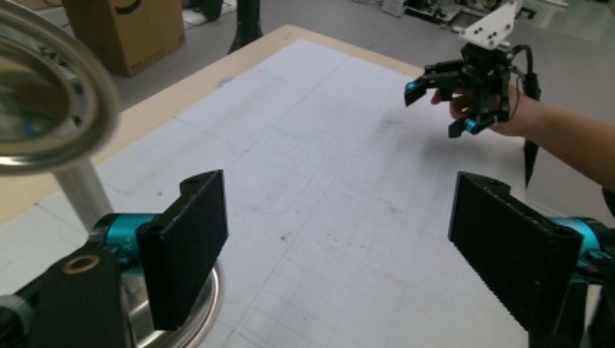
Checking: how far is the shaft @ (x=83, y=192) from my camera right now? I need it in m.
0.176 m.
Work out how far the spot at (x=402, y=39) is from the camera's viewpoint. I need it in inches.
102.8 in.
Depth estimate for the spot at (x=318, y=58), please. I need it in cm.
67.6 cm.
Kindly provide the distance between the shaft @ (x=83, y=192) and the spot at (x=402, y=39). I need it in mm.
2835 mm.
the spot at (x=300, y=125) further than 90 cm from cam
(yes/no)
No.
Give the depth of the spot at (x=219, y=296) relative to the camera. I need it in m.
0.290 m.
